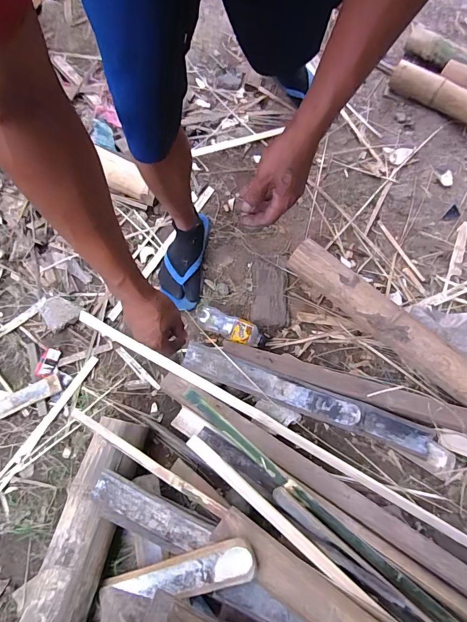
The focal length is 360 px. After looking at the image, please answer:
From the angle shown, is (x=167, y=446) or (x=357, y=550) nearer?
(x=357, y=550)

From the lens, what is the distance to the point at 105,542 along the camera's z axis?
0.674 metres

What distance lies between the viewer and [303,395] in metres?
0.804

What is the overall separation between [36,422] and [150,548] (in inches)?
15.07

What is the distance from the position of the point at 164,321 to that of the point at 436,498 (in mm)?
708

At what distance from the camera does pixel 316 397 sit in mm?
804

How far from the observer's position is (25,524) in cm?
76.6

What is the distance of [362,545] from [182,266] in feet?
2.274

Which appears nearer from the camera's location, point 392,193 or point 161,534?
point 161,534

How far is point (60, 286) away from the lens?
2.992ft

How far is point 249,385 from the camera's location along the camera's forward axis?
0.803 meters

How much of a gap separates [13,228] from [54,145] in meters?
0.728

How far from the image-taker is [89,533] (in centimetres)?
65.5

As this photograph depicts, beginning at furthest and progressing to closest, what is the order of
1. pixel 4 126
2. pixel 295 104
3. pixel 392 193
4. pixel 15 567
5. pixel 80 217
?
pixel 295 104
pixel 392 193
pixel 15 567
pixel 80 217
pixel 4 126

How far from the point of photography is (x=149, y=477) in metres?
0.743

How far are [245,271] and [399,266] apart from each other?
1.372 ft

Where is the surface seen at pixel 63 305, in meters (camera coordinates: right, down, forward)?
(-0.415, -0.012, 0.883)

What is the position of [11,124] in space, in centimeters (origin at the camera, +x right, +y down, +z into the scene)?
(-17.4, -14.6, 28.9)

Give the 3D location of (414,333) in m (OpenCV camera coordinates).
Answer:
(0.409, 0.053, 0.819)

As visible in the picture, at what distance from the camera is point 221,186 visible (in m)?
1.050

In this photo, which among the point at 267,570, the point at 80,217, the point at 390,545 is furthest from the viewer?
the point at 390,545

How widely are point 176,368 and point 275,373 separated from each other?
22.4 centimetres
